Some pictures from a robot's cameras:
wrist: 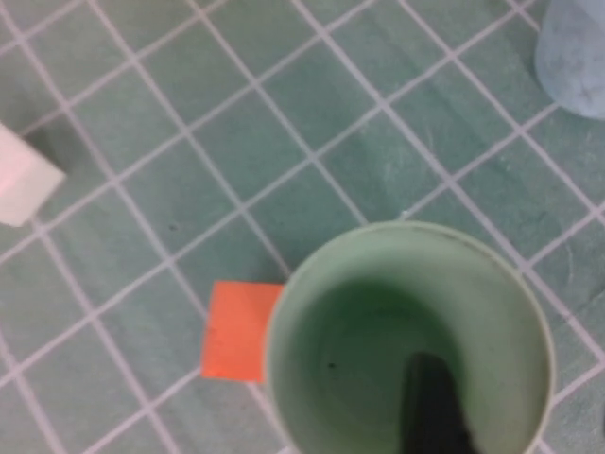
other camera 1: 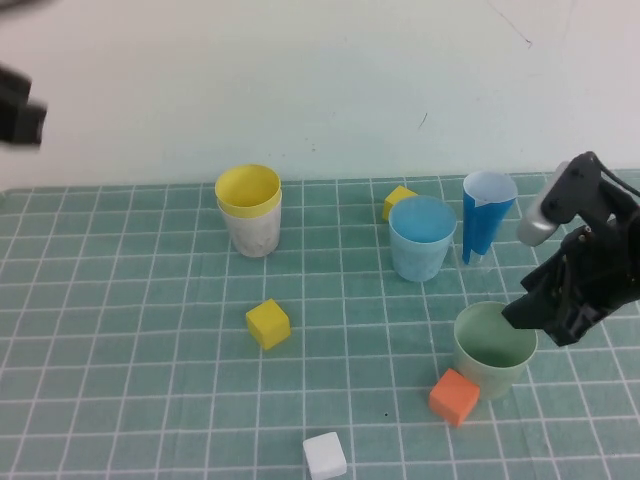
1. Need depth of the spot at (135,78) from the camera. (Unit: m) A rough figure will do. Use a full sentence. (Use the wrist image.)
Relative to the camera, the spot at (135,78) sits at a depth of 0.29 m.
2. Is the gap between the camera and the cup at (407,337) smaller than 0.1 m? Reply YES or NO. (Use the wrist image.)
NO
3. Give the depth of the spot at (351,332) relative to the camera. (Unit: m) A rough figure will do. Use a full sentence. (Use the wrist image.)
The z-distance from the camera to the spot at (351,332) is 0.24 m.
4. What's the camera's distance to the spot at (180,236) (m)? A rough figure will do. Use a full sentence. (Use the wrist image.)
The distance from the camera to the spot at (180,236) is 0.26 m.
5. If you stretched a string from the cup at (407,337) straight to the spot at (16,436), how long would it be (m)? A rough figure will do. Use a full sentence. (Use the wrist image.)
Measured in 3D, the distance from the cup at (407,337) to the spot at (16,436) is 0.17 m.
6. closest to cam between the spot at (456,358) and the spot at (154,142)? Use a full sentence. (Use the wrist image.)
Of the two, the spot at (456,358) and the spot at (154,142), the one nearest the camera is the spot at (456,358).
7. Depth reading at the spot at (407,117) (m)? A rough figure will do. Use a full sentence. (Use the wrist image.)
By my estimate, the spot at (407,117) is 0.27 m from the camera.
